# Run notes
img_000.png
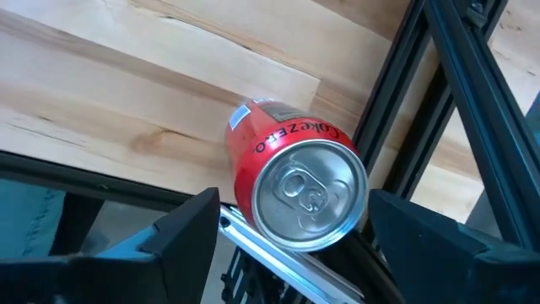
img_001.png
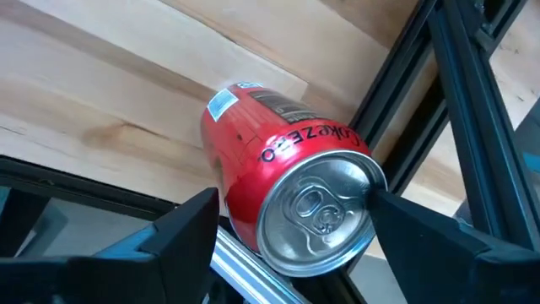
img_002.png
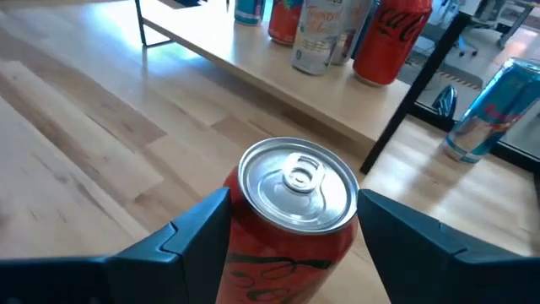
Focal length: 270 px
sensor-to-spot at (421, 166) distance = 35.2 cm
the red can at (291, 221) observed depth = 9.6 cm
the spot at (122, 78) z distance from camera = 36.2 cm
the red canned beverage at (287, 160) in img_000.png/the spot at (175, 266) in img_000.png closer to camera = The spot at (175, 266) in img_000.png
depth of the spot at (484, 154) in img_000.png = 14.6 cm
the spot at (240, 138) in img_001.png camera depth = 11.3 cm
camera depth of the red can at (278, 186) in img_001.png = 9.2 cm
